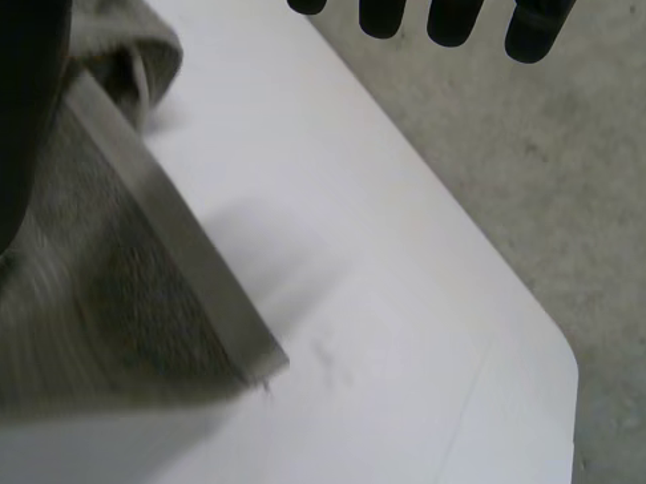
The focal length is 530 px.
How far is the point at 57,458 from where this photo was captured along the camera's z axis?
206 mm

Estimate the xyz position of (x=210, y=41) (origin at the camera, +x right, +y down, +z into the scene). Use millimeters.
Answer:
(-102, -181, 461)

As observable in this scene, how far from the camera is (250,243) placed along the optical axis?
35.3 cm

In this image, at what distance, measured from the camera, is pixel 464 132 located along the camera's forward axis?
2.099 feet

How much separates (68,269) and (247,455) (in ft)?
0.422

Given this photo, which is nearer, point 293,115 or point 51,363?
point 51,363

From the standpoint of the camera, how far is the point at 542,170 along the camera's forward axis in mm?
615

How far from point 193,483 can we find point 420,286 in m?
0.291

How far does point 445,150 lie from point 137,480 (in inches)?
21.14

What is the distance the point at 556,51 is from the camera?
1.860ft

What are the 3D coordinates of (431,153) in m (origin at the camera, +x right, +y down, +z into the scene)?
(0.135, -0.111, 0.665)

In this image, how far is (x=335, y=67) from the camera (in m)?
0.641

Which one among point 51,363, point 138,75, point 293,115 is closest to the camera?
point 51,363

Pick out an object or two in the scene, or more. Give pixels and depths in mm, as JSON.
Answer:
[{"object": "towel", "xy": [65, 305], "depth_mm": 220}]

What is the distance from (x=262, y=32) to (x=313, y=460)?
434mm

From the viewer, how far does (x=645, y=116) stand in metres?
0.555

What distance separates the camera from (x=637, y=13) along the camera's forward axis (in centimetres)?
52.7

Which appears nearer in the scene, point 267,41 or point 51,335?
point 51,335
